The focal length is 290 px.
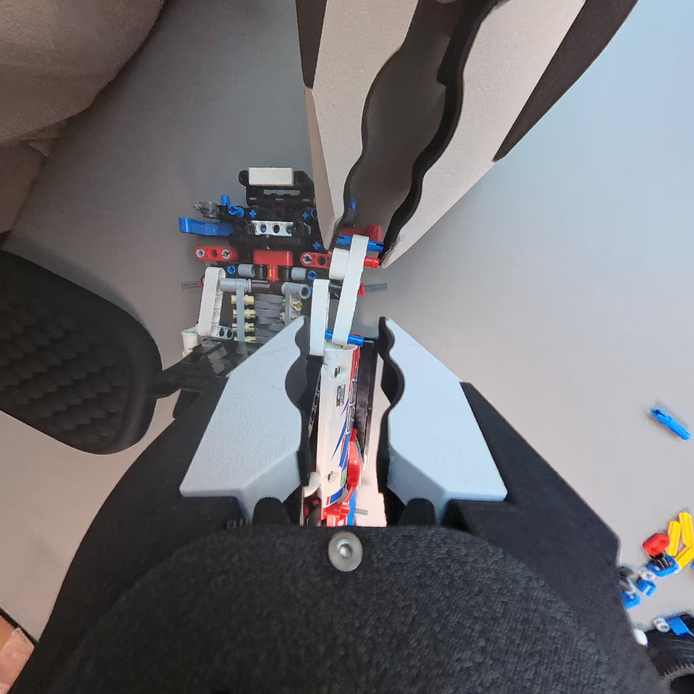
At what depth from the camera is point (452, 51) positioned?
0.102 m

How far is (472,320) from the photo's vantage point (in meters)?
0.179

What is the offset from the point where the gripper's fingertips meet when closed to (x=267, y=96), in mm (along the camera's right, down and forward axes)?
(-46, -131, 16)

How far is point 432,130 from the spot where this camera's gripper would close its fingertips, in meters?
0.114

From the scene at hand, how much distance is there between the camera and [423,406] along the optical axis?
8.3 cm

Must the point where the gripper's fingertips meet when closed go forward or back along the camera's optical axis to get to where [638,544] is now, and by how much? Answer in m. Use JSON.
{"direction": "forward", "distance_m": 0.040}

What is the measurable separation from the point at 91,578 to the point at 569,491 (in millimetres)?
93

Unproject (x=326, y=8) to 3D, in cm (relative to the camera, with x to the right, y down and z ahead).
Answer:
(-0.6, -9.7, 8.4)

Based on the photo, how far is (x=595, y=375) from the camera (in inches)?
6.84

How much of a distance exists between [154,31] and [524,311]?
27.2 cm

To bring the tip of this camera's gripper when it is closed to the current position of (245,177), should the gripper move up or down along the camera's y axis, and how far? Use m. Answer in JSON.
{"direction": "up", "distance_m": 0.078}

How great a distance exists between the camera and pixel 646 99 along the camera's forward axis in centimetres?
14.0

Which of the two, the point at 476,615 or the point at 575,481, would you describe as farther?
the point at 575,481

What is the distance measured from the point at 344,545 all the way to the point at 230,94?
0.755 feet

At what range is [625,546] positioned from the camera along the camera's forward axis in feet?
0.639

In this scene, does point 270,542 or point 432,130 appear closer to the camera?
point 270,542

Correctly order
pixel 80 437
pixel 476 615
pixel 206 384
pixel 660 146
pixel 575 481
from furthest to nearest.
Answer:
pixel 80 437 > pixel 575 481 > pixel 660 146 > pixel 206 384 > pixel 476 615

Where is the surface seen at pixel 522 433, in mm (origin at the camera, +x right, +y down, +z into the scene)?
(114, 56, 190)

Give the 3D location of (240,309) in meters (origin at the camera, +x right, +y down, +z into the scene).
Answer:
(-0.058, -0.021, 0.160)

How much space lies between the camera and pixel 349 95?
0.321ft

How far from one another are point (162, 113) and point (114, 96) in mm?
34

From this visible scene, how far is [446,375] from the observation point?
9.6cm

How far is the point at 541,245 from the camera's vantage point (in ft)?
0.535

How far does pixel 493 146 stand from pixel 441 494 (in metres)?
0.117

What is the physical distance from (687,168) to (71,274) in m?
0.384

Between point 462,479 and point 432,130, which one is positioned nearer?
point 462,479

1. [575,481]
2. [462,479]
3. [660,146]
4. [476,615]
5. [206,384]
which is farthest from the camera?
[575,481]
